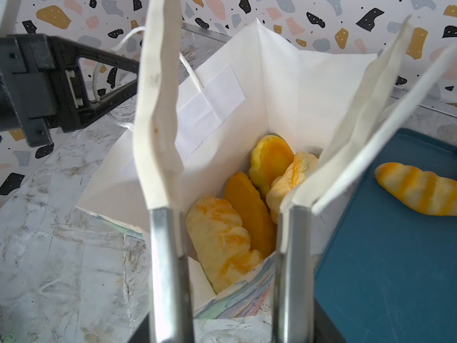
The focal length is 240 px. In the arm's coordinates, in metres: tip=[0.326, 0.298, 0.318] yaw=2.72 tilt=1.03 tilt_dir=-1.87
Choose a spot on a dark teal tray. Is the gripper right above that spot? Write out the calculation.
Dark teal tray: pixel (445, 296)
Where the gripper would land: (276, 312)
Error right in the picture ≈ 0.215 m
Error up in the picture ≈ 0.014 m
Picture right, in the arm's axes = (cos(yaw), sin(yaw)) = (cos(2.72), sin(2.72)) = (-0.912, 0.409)
Picture up, in the arm's axes = (-sin(yaw), cos(yaw)) = (-0.409, -0.912)
Move = error right × picture right + error up × picture up = 0.215 × (-0.912, 0.409) + 0.014 × (-0.409, -0.912) = (-0.202, 0.075) m
New position = tip + move = (0.326, 0.298) + (-0.202, 0.075) = (0.124, 0.373) m
Length of the move = √((-0.202)² + 0.075²) = 0.215 m
Lined up (within 0.02 m)? 0.215 ≥ 0.02, so no
